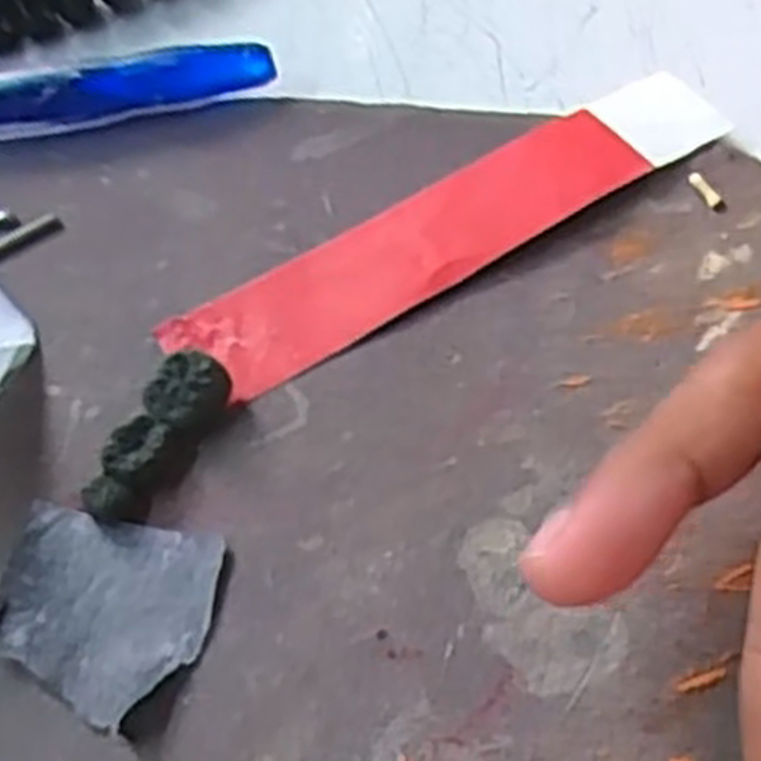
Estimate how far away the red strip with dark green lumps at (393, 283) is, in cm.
18.7
